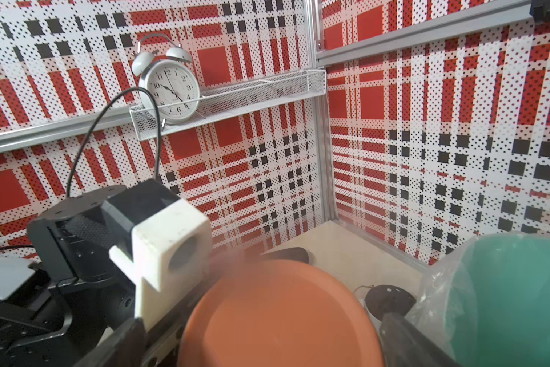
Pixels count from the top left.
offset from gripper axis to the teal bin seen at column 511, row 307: right 248 millimeters; down 111 millimeters
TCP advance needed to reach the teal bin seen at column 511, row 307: 112 millimeters
